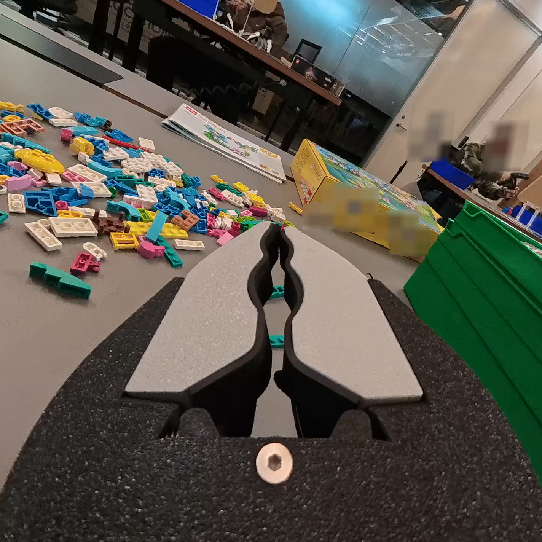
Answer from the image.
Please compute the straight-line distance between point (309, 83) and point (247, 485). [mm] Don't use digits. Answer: One thousand seven hundred forty-four millimetres.
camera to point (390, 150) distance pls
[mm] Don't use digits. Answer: Three thousand nine hundred twenty-three millimetres.
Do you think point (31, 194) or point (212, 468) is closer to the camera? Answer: Point (212, 468).
